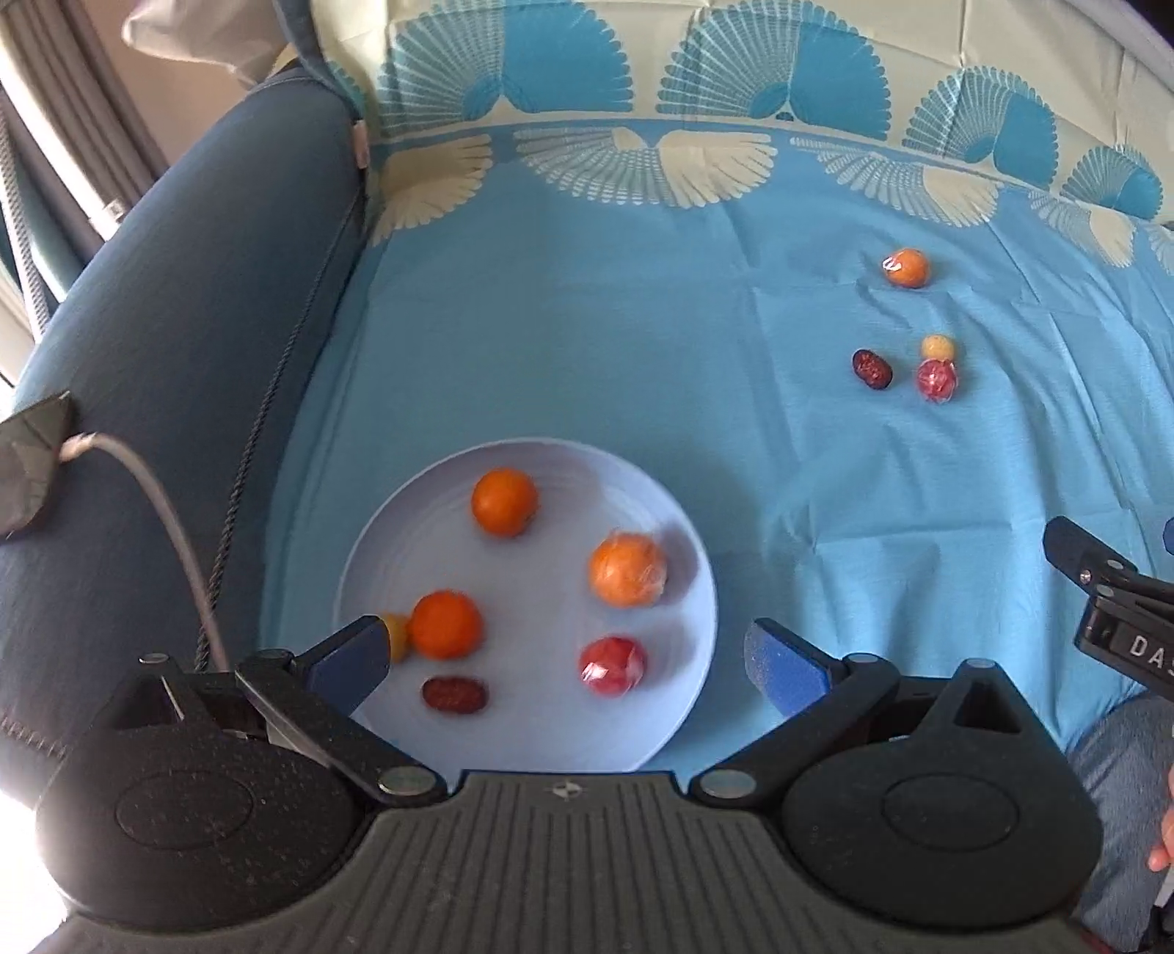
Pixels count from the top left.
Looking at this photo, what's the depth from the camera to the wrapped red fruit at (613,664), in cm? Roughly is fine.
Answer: approximately 25 cm
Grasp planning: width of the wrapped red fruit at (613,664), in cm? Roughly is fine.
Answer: approximately 3 cm
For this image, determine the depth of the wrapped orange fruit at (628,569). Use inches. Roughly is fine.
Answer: approximately 10 in
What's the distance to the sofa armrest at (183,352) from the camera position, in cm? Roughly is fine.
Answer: approximately 26 cm
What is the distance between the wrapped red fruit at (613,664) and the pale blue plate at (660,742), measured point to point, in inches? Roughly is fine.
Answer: approximately 2 in
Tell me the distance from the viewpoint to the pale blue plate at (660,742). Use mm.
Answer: approximately 230 mm
